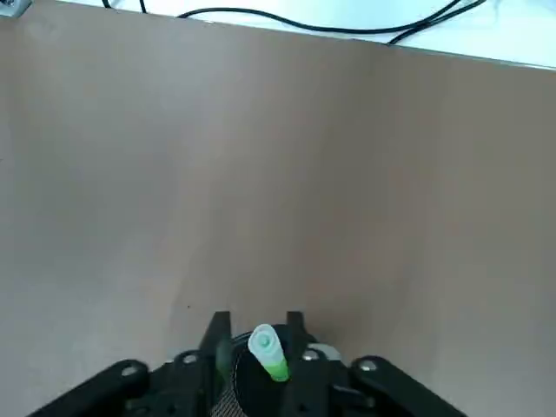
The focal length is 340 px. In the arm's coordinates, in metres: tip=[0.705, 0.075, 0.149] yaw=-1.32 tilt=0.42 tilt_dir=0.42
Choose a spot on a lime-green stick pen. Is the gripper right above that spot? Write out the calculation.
Lime-green stick pen: at (268, 351)
Where the gripper would land: (260, 327)
Offset right in the picture ≈ 0.004 m
Offset up in the picture ≈ -0.010 m
Picture right, in the arm's axes = (cos(yaw), sin(yaw)) = (cos(-1.32), sin(-1.32)) = (0.248, -0.969)
Picture up, in the arm's axes = (-sin(yaw), cos(yaw)) = (0.969, 0.248)
Move = offset right × picture right + offset up × picture up = 0.004 × (0.248, -0.969) + (-0.010) × (0.969, 0.248) = (-0.009, -0.006) m
Goal = tip + move = (0.705, 0.075) + (-0.009, -0.006) = (0.696, 0.069) m
Length of the move = √((-0.009)² + (-0.006)²) = 0.011 m
Lined up (within 0.02 m)? 0.011 < 0.02, so yes
